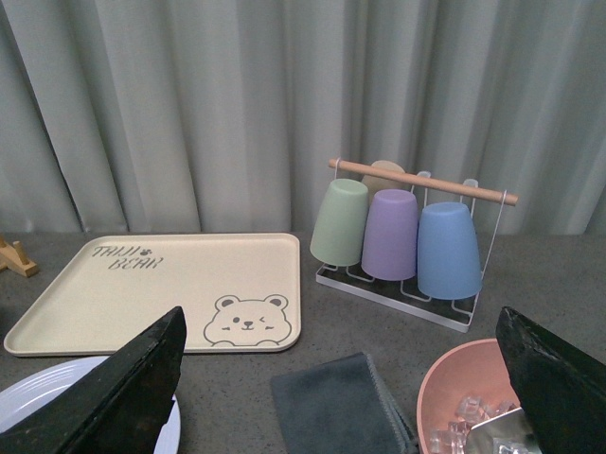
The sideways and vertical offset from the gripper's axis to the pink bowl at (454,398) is 13.8cm right and 25.2cm down.
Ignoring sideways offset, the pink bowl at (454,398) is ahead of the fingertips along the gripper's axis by 15.7cm.
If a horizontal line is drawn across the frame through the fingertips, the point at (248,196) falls above it.
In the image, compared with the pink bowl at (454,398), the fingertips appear higher.
